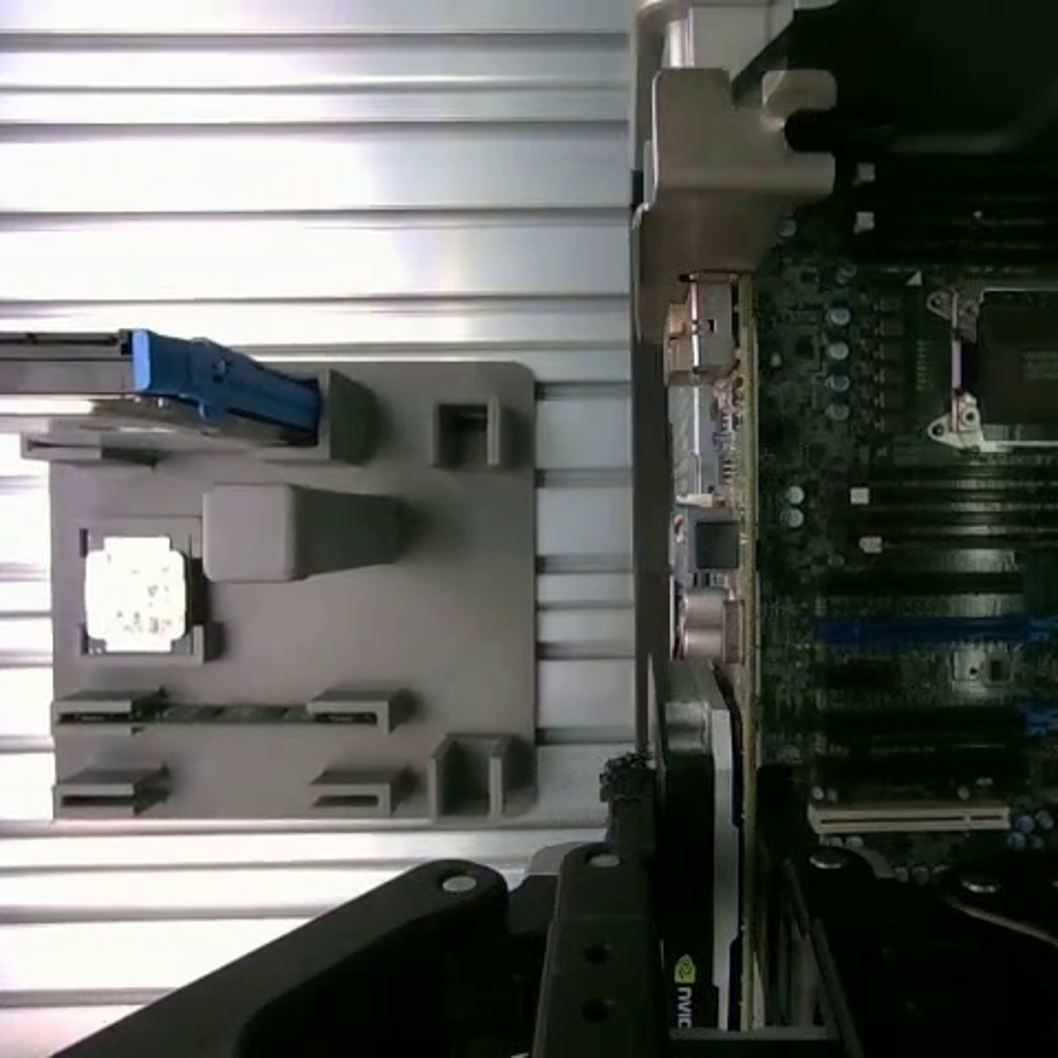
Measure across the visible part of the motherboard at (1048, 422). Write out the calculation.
Real size ~ 29.5 cm
Edges: (1048, 184), (1048, 847)
Size in the image = 847 - 184 = 663 px
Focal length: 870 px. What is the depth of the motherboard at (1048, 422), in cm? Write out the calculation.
Distance from the camera = focal length * real size / size in the image = 870 * 29.5 / 663 = 38.7 cm
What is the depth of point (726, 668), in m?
0.156
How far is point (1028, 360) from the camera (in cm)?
37.9
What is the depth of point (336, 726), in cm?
36.7
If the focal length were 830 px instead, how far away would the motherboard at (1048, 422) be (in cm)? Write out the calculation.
Distance from the camera = focal length * real size / size in the image = 830 * 29.5 / 663 = 36.9 cm
